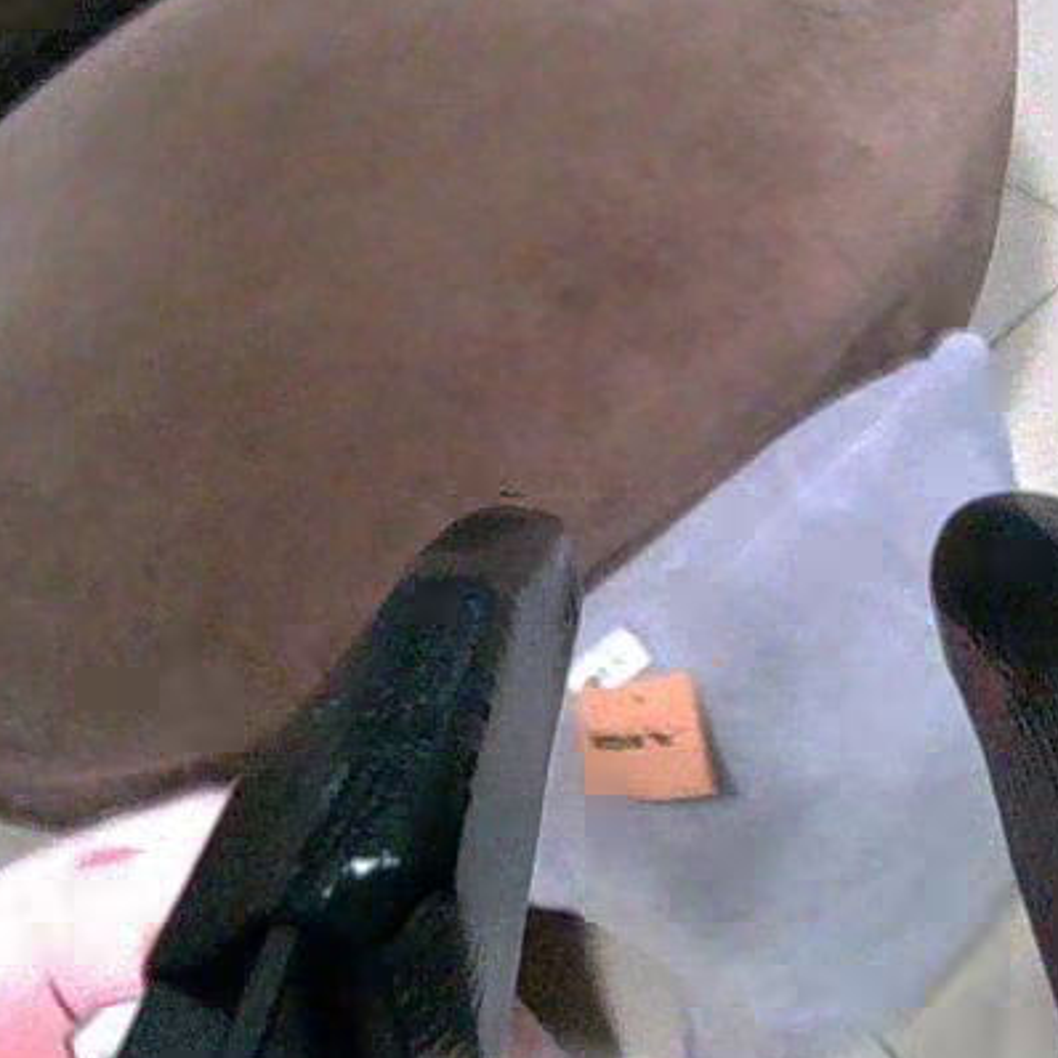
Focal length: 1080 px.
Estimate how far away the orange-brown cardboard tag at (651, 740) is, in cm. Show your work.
Physical size ~ 4.4 cm
Opposite edges: (583, 750), (704, 733)
Size in pixels = sqrt((704 - 583)**2 + (750 - 733)**2) = 122 px
Depth = focal length * physical size / size in pixels = 1080 * 4.4 / 122 = 39.0 cm
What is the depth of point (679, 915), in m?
0.42
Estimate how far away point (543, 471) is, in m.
0.45
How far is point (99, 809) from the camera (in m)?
0.47
